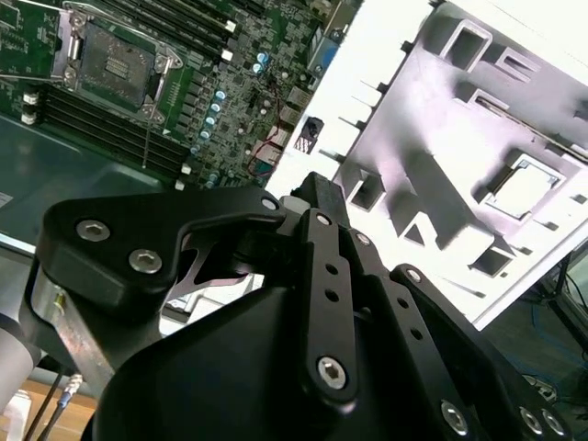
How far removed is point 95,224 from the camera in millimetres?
78

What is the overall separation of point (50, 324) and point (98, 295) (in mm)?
23

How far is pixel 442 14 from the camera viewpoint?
300mm

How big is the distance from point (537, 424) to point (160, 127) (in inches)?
13.66

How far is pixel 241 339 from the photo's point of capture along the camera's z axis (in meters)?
0.073

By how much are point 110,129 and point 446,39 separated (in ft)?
1.005

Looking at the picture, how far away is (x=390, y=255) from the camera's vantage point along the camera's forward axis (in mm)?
441

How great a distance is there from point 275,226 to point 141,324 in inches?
2.00

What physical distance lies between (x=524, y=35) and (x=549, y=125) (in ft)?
0.302

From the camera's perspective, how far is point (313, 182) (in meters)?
0.156

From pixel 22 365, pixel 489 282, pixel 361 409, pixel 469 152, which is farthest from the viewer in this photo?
pixel 489 282

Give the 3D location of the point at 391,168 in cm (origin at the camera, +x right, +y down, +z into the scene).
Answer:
(10.2, -5.1, 37.5)

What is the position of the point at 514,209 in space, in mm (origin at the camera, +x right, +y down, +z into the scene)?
(231, -9, 377)

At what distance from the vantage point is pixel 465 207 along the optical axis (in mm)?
271

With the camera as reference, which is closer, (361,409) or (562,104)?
(361,409)

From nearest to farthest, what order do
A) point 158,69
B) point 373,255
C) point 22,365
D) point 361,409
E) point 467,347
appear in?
point 361,409
point 467,347
point 373,255
point 158,69
point 22,365

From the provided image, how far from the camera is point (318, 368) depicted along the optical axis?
0.215 feet

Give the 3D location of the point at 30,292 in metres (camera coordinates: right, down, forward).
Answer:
(-0.061, 0.017, 0.084)

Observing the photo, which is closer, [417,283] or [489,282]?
[417,283]

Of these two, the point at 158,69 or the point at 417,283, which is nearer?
the point at 417,283

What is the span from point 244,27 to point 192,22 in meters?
0.043

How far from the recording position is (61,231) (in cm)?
7.2

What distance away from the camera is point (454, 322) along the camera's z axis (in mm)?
105
